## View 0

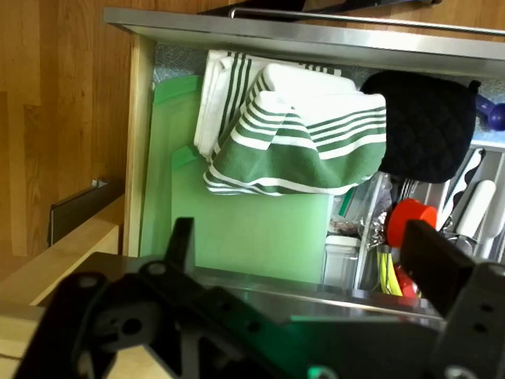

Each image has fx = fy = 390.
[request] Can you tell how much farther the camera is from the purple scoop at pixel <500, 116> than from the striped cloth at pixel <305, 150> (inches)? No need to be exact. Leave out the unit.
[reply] 4
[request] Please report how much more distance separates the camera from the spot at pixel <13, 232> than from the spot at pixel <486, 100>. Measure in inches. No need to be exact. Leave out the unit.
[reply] 26
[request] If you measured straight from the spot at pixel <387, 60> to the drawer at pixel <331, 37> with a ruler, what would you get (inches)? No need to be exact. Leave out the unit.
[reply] 5
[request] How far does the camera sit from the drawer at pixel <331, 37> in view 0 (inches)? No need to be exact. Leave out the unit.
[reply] 19
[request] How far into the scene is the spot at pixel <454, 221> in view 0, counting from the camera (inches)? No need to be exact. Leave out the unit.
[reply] 28
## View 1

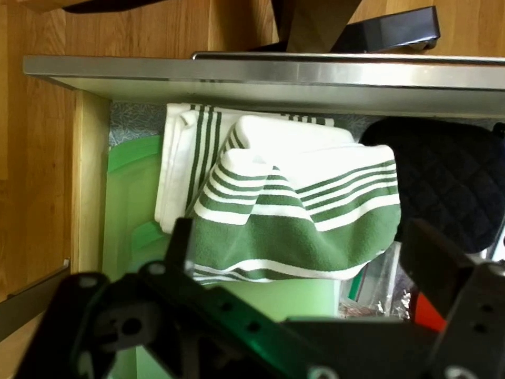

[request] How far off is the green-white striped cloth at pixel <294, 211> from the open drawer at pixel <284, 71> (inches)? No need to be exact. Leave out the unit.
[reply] 6
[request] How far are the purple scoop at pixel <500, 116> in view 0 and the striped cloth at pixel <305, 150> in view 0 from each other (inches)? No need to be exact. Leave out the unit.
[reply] 14
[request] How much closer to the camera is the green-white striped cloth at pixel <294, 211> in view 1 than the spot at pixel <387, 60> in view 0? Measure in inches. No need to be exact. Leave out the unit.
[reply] 6
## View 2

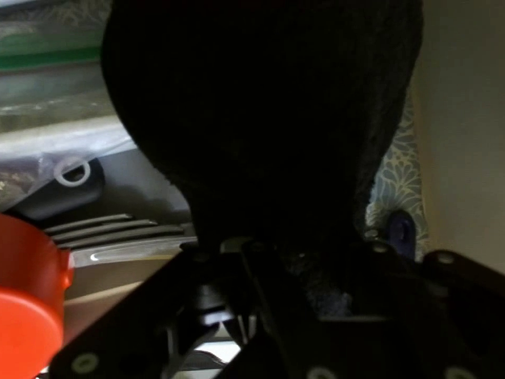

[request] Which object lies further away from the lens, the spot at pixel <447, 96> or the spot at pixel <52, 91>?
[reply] spot at pixel <447, 96>
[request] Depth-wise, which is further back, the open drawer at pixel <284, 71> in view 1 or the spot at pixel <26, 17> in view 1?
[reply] spot at pixel <26, 17> in view 1
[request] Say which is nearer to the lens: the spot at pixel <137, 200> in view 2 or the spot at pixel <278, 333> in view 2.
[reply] spot at pixel <278, 333> in view 2
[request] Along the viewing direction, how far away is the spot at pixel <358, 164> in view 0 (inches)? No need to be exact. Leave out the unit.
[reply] 24
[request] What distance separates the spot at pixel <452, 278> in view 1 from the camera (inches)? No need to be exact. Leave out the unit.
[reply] 5
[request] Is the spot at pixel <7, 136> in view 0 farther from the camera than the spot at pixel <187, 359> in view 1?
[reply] yes
